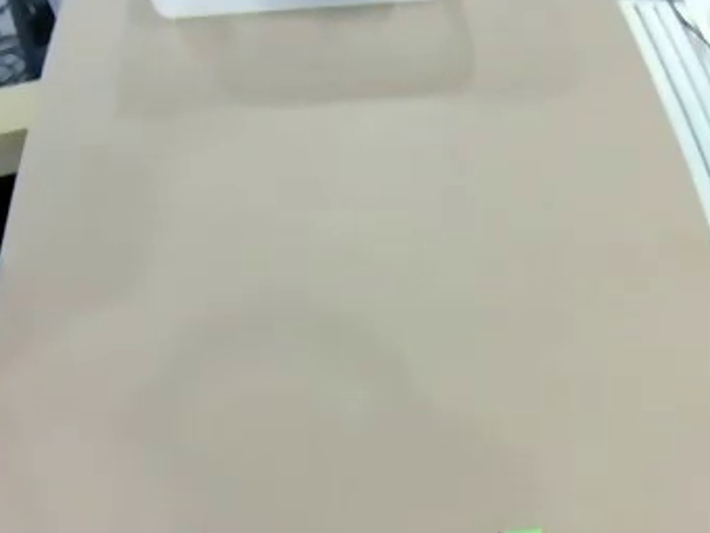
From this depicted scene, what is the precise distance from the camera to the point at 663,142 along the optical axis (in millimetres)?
646

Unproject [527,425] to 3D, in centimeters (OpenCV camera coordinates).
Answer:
(12.1, 10.8, 50.8)

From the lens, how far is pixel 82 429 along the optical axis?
50.7 cm

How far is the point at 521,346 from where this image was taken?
0.540 meters

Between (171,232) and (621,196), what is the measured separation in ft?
1.223

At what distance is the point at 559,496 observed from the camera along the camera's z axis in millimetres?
480

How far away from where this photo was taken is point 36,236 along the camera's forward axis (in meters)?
0.597

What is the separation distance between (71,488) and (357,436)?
0.203 metres

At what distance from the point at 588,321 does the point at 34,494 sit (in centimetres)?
42.3

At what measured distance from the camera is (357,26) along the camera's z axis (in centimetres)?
72.3

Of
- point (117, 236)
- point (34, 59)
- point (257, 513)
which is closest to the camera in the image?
point (257, 513)

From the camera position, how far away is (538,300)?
559 millimetres

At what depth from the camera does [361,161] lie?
0.632 metres

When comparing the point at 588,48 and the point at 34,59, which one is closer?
the point at 588,48

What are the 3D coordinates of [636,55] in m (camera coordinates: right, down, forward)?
(0.282, -0.215, 0.706)

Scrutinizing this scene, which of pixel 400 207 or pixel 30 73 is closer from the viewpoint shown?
pixel 400 207

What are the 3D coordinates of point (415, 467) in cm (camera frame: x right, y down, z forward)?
(4.2, 13.3, 49.2)

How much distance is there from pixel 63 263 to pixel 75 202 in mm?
62

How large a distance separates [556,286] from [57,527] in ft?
1.332

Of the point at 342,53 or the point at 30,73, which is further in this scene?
the point at 30,73

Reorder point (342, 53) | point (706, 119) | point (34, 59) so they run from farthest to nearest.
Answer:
point (34, 59)
point (706, 119)
point (342, 53)

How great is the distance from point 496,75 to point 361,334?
0.296 m

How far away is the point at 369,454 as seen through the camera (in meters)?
0.498
